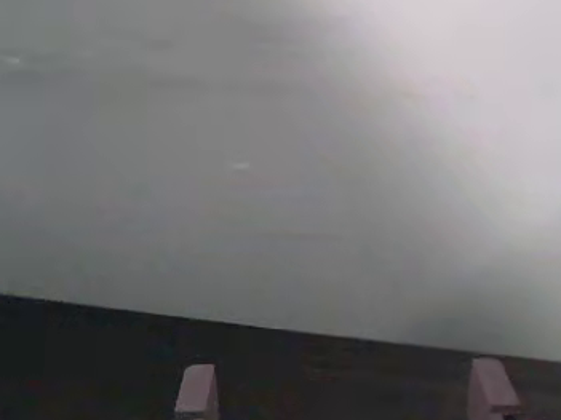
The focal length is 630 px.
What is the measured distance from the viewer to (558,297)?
0.72 metres

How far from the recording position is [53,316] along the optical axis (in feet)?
1.75

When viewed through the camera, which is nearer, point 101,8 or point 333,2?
point 333,2

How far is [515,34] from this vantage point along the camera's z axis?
0.63m

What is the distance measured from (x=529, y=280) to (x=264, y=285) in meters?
0.33

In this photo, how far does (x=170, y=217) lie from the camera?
850 mm

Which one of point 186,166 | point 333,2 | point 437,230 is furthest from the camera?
point 186,166

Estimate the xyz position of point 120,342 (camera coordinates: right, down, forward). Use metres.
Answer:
(-0.120, 0.099, 0.490)

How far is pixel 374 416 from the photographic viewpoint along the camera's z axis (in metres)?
0.40

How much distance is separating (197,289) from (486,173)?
1.368 ft

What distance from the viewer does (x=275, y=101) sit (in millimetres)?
743

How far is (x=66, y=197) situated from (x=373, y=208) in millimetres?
436

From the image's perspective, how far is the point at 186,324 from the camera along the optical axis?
503 mm

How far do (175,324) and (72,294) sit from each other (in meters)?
0.51

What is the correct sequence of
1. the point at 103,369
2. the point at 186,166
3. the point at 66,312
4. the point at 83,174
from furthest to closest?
the point at 83,174
the point at 186,166
the point at 66,312
the point at 103,369

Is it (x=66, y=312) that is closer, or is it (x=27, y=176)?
(x=66, y=312)

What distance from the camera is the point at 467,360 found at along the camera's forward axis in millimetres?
439

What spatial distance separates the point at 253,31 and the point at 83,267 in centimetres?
44.0

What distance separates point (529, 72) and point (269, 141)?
30.7cm

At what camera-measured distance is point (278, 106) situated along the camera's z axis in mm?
743

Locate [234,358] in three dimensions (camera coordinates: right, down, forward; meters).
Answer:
(-0.033, 0.105, 0.460)

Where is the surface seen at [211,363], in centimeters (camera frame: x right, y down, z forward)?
(-4.8, 10.7, 45.7)

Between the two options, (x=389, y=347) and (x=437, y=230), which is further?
(x=437, y=230)
